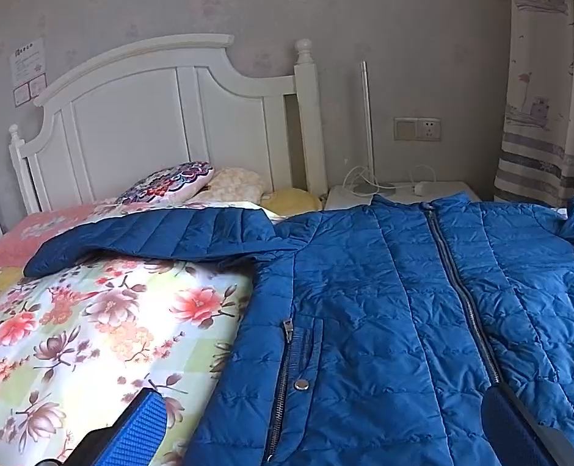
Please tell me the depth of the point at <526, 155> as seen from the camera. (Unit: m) The depth is 0.932 meters.
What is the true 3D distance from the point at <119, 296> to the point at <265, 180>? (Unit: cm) Somewhere around 99.8 centimeters.
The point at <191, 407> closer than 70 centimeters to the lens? Yes.
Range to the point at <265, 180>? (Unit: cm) 140.4 centimeters or so.
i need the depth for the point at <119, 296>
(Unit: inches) I'd estimate 17.9 inches.
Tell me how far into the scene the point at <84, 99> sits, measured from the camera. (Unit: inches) The camera is 54.9 inches from the point at <84, 99>.
